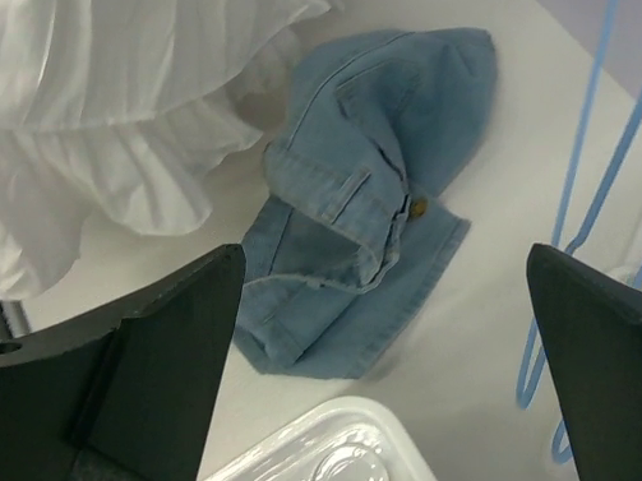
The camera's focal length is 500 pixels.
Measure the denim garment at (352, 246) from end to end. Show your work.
Physical size ≈ 34.0 cm
Edge pixels: (326, 378), (396, 31)
Size in the image = √((396 - 326)² + (378 - 31)²) = 354 px
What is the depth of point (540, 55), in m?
0.622
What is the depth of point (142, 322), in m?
0.089
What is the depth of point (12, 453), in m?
0.061
